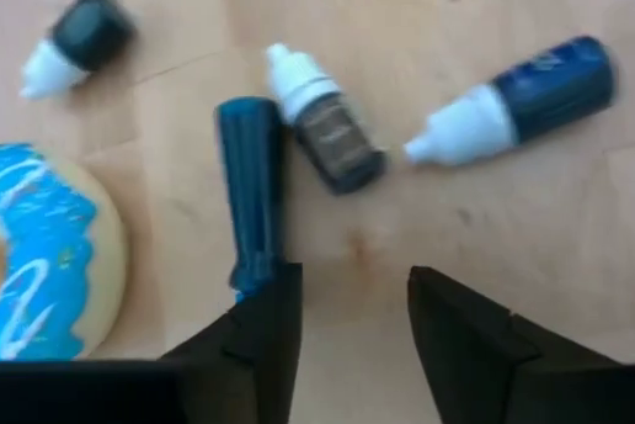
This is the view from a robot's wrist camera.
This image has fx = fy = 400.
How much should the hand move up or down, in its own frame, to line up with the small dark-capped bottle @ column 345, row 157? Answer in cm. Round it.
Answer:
3 centimeters up
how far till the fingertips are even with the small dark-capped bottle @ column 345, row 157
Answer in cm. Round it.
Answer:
2 centimeters
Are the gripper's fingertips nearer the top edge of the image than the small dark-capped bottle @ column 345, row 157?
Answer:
No
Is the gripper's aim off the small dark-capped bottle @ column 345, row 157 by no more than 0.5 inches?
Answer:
No
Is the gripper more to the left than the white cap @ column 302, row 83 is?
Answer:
No
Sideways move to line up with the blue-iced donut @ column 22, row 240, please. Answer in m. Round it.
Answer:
0.10 meters to the left
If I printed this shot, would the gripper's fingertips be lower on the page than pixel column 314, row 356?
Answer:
No
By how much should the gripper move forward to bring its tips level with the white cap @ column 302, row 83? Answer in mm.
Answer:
30 millimeters
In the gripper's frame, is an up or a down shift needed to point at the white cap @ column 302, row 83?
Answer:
Up
